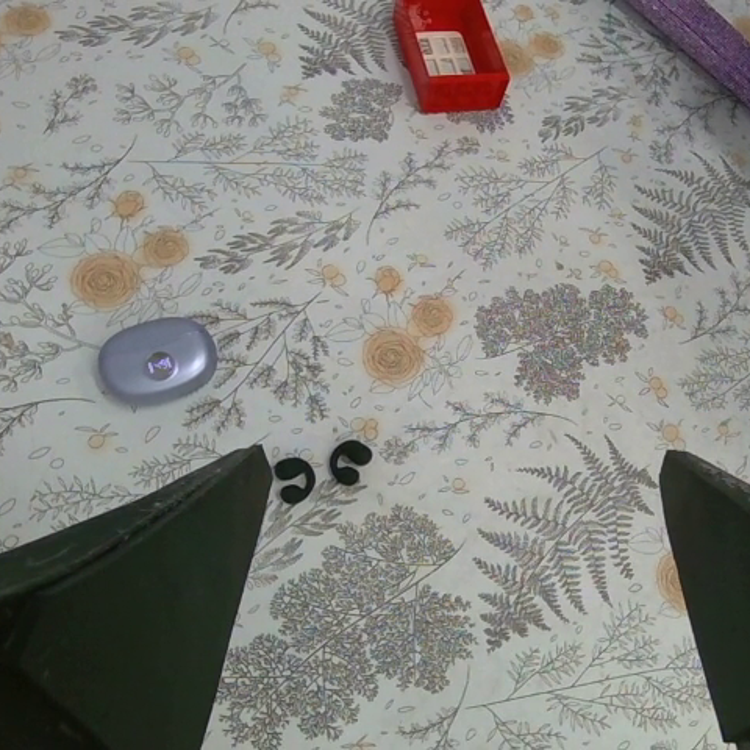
> With the gripper opened to 30 mm, will the lavender-grey charging case fit between the fingers? Format: JSON
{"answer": false}
> What's the z-distance of the lavender-grey charging case from the camera in mm? Format: JSON
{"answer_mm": 377}
